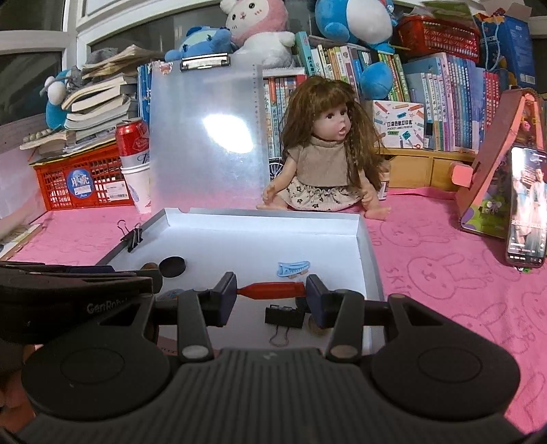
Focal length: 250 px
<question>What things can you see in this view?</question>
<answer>I can see a white box with small items in it, a doll, books, plush toys, a stack of papers, a red can, baskets and a phone-like screen.</answer>
<question>Estimate depth: the point @ x=284, y=316. Report lengths in mm. Answer in JSON.</question>
<answer>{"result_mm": 207}</answer>
<question>Estimate how far from the lens the tray @ x=260, y=219 is. Report lengths in mm. Answer in JSON.</question>
<answer>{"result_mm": 358}</answer>
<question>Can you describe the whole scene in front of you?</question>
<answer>A white box with a few small items inside sits on a table with a pink covering, and my black gripper is reaching over it. Behind the box is a doll with long brown hair, along with a red can and a stack of papers. Farther back there are rows of books with plush toys on top.</answer>
<question>Point x=213, y=232 — depth, in mm? Answer in JSON.</question>
<answer>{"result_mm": 367}</answer>
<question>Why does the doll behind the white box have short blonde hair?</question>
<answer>The doll's hair is actually long and brown.</answer>
